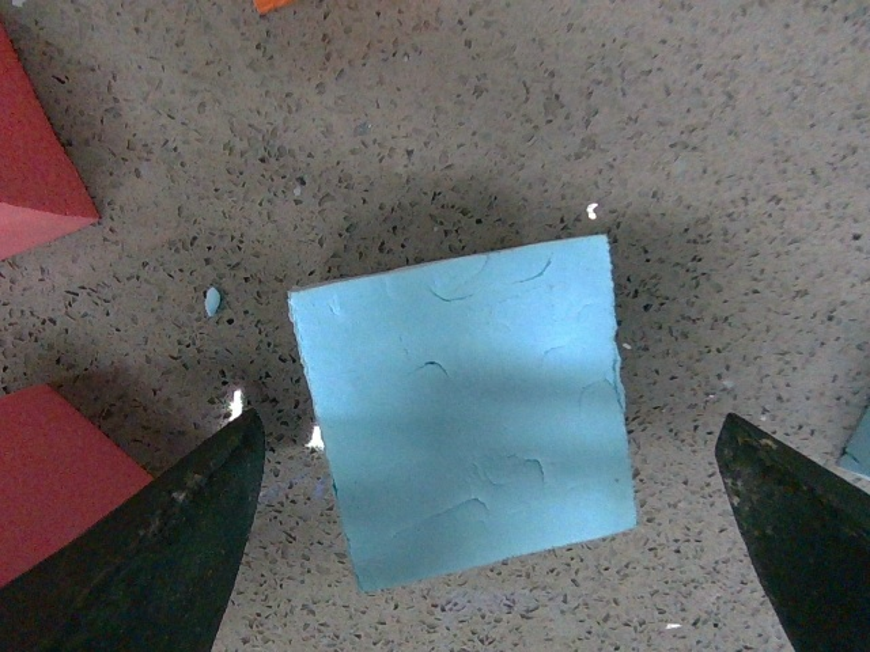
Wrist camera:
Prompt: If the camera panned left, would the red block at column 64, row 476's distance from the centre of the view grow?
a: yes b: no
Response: b: no

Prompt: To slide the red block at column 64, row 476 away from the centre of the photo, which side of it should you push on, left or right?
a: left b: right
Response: b: right

